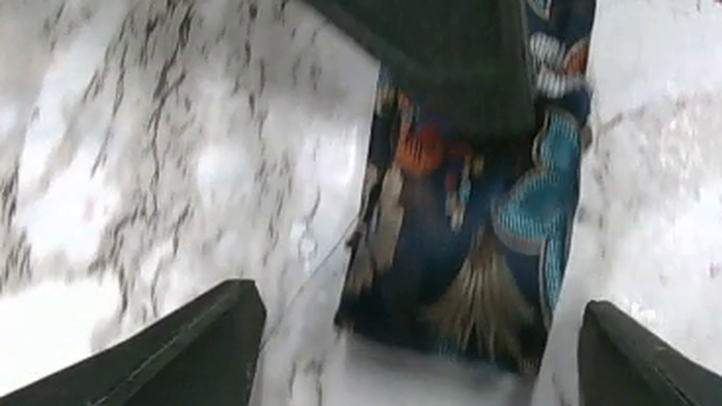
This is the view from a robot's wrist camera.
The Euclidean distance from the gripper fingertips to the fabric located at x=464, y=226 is 2.5 cm.
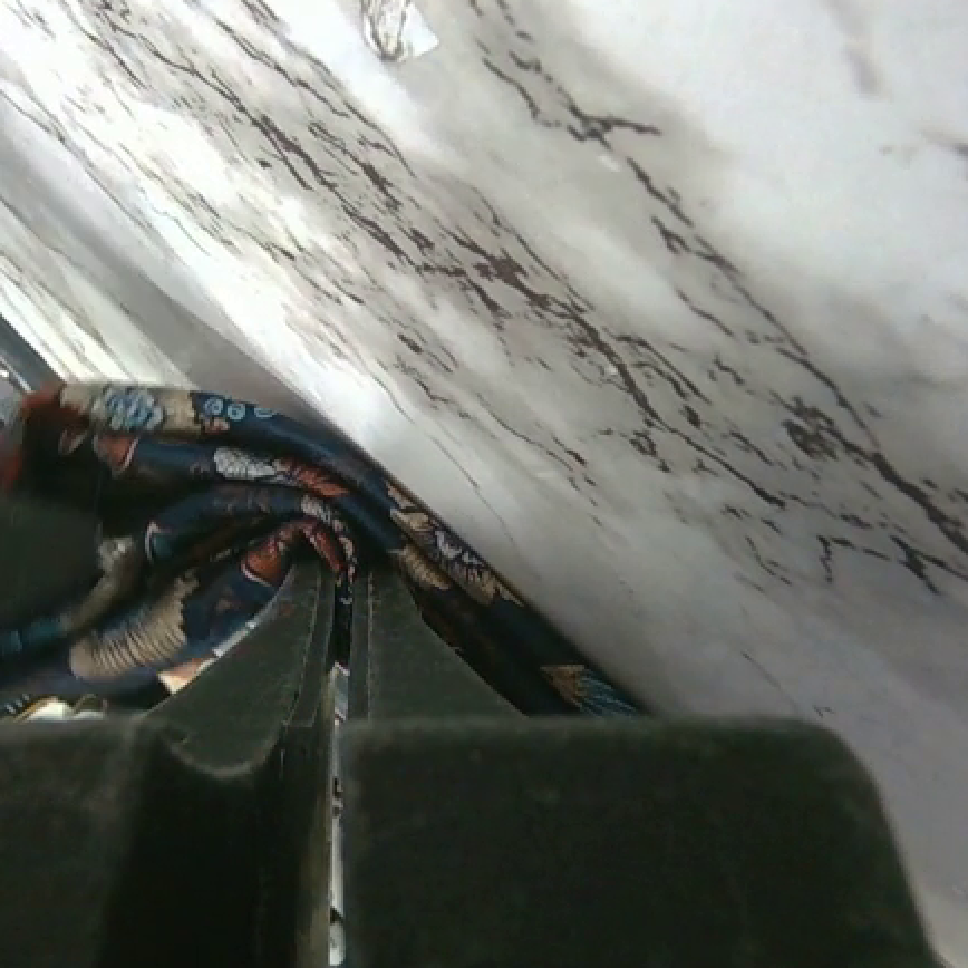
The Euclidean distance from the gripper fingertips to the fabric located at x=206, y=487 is 2.9 cm.
